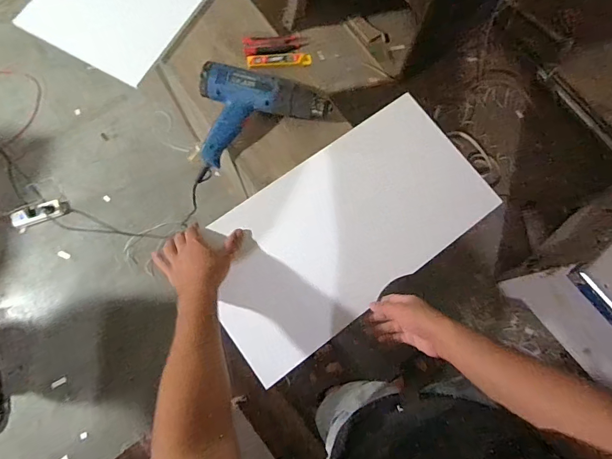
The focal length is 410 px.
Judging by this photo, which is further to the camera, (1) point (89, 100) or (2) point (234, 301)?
(1) point (89, 100)

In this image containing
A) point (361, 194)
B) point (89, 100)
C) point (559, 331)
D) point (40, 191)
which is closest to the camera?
point (361, 194)

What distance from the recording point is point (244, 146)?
2.629ft

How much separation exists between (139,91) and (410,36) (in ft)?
3.771

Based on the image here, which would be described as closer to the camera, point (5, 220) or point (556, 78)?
point (5, 220)

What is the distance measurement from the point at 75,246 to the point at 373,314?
4.133 ft

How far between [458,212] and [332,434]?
46.4 centimetres

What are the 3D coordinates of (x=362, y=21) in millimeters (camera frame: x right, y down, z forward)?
(247, -902, 1727)

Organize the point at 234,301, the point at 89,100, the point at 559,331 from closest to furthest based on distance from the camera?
1. the point at 234,301
2. the point at 559,331
3. the point at 89,100

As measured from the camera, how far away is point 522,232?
161.7 centimetres

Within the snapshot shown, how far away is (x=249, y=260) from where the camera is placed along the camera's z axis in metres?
0.750

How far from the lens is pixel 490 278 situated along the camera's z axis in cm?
160.9

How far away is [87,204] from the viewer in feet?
5.164

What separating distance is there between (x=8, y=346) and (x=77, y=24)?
1.082m

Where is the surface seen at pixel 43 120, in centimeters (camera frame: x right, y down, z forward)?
(-104.9, -43.9, 168.2)

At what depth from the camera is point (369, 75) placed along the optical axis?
180.3cm

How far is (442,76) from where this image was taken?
1.682 metres

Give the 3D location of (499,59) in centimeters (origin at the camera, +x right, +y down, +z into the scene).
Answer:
(82.3, -72.3, 166.2)

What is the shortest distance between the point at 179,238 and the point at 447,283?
1.255 metres

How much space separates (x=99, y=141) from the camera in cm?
165.7

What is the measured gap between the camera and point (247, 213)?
764 millimetres

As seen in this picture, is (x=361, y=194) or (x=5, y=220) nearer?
(x=361, y=194)

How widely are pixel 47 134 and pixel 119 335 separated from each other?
0.854m
